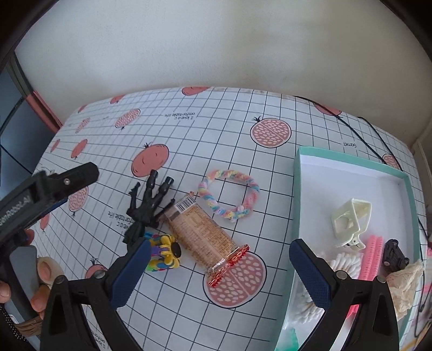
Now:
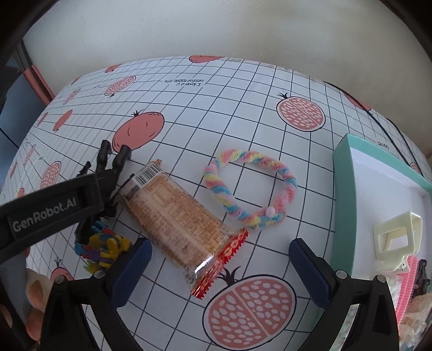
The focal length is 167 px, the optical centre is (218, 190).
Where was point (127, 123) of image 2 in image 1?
[141, 153]
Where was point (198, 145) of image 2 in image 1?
[194, 168]
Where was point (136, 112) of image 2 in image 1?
[146, 144]
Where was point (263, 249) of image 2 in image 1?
[239, 233]
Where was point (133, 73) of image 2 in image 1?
[137, 106]
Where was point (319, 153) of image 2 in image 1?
[282, 163]
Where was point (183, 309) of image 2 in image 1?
[190, 277]
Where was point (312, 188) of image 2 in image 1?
[274, 190]
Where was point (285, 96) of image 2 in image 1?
[258, 120]
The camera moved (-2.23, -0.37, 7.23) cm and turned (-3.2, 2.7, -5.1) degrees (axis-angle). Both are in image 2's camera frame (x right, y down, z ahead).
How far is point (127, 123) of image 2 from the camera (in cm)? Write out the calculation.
In image 1: (141, 153)
Lens distortion: too large to triangulate
Estimated depth ≈ 18.0 cm
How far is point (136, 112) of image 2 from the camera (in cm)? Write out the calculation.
In image 1: (146, 144)
Lens distortion: too large to triangulate
Estimated depth ≈ 18.8 cm
